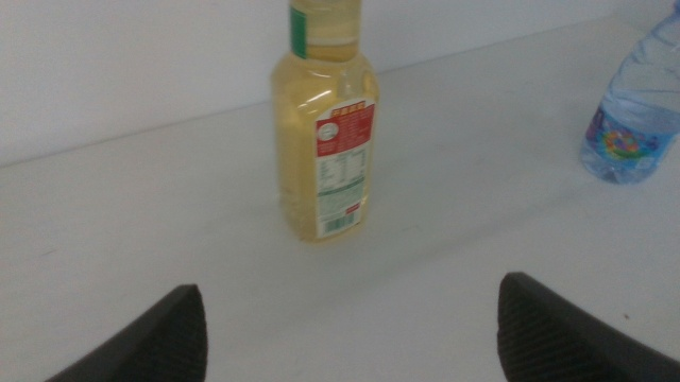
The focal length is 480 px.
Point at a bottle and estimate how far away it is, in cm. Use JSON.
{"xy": [324, 81], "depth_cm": 28.1}
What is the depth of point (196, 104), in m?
0.471
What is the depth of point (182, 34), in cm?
41.8
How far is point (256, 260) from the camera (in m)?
0.359
